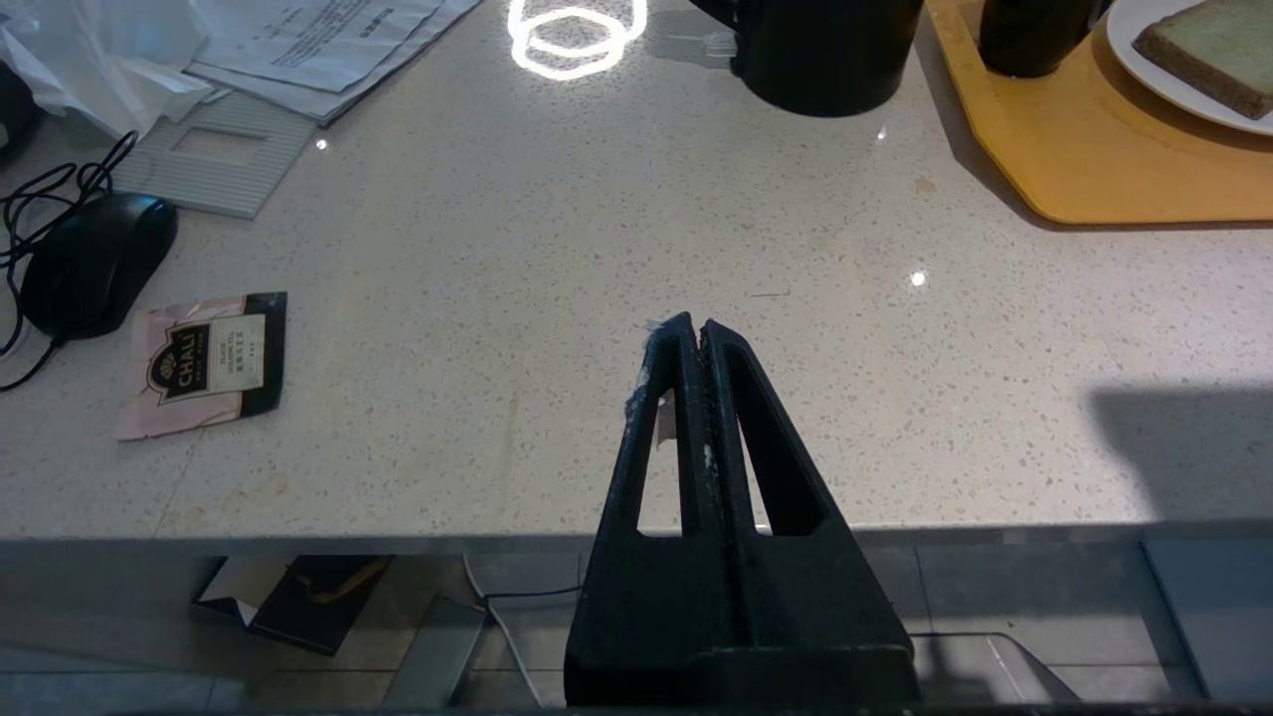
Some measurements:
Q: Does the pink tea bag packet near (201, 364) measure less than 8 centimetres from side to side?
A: nope
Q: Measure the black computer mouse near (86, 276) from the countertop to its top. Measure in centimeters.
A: 2.5
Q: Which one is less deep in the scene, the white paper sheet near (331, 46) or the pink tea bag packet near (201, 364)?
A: pink tea bag packet
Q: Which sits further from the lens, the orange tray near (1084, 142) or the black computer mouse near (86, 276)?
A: orange tray
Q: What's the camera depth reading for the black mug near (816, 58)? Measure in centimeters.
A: 46.8
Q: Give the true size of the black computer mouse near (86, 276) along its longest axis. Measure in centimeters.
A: 10.7
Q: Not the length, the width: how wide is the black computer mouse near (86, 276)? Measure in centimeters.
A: 6.8
